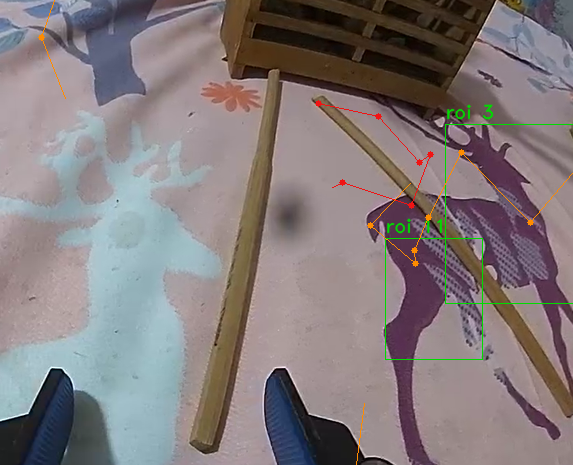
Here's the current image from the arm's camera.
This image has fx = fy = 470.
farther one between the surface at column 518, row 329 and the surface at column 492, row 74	the surface at column 492, row 74
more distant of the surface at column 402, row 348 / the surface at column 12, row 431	the surface at column 402, row 348
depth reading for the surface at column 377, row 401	15.4 cm
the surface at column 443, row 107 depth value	31.9 cm
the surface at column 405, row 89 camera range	28.5 cm
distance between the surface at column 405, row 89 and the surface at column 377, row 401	20.1 cm
